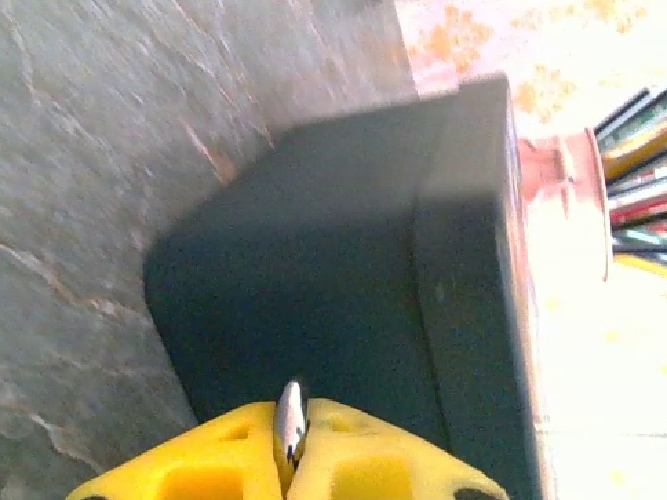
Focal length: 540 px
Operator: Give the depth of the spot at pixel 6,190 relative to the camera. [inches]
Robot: 3.4 in
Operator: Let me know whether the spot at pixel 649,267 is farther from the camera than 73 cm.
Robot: no
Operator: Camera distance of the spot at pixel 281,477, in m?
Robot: 0.068 m
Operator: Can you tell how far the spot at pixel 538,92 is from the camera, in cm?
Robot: 48.4 cm
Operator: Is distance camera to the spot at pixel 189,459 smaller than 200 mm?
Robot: yes
